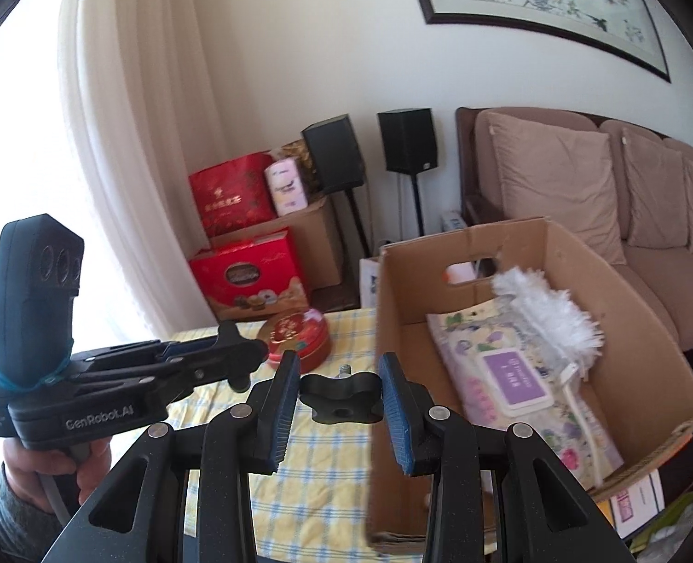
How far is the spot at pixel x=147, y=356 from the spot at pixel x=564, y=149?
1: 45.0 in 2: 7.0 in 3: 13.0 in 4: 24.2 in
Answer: 1
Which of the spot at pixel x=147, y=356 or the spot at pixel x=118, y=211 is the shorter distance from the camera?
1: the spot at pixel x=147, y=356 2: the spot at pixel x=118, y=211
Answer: 1
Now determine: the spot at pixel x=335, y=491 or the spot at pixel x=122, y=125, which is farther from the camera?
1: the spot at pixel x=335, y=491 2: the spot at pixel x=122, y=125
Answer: 2
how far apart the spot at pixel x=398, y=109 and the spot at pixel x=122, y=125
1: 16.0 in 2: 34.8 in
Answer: 2
